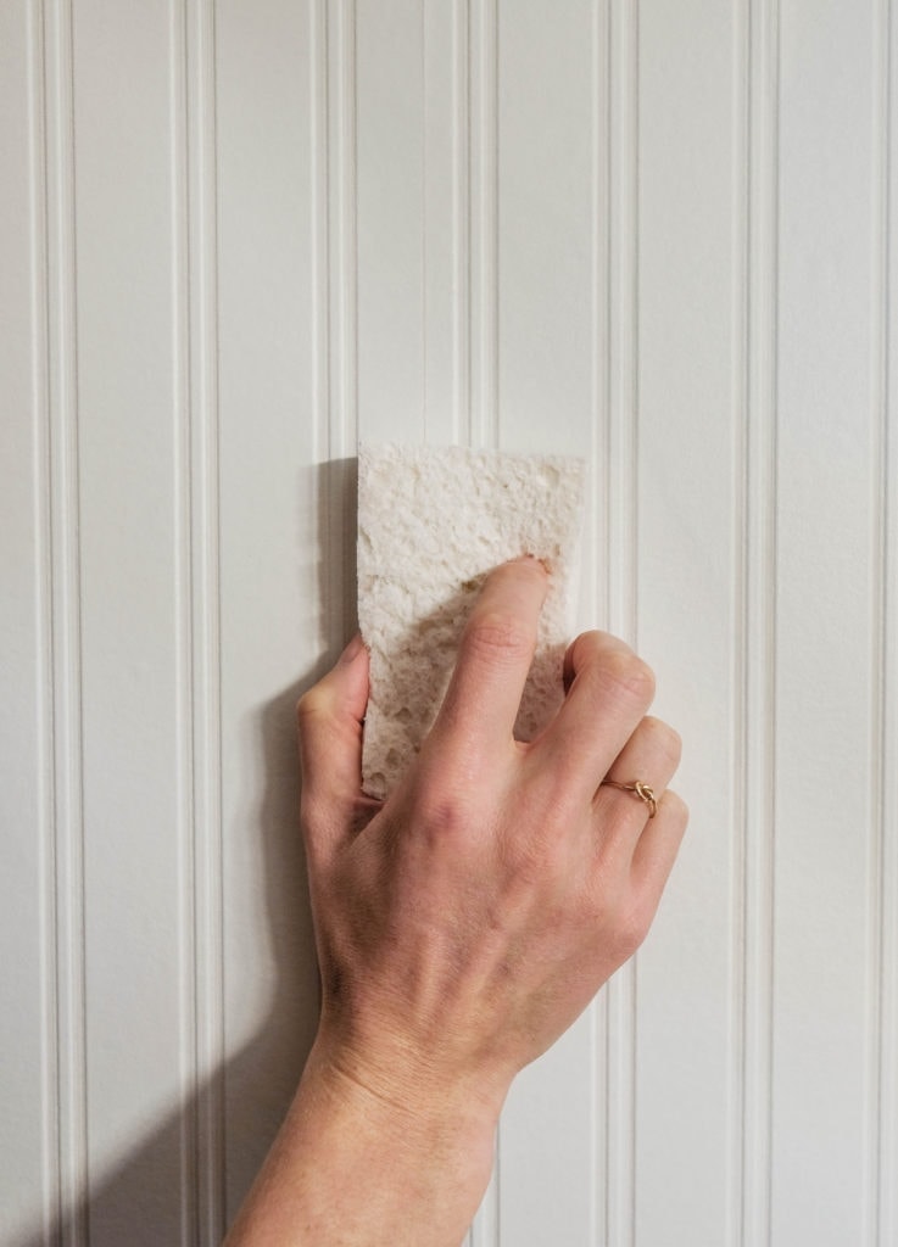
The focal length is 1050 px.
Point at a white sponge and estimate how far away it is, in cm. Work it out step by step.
Location: (445, 577)
Endpoints: (380, 794), (495, 453)
Apparent span = √((495 - 380)² + (794 - 453)²) = 360 px
Physical span ≈ 10.0 cm
Distance from the camera = focal length · physical span / apparent span = 1050 · 10.0 / 360 = 29.2 cm
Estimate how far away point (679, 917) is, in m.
0.303
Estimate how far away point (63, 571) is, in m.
0.308
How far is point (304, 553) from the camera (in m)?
0.305
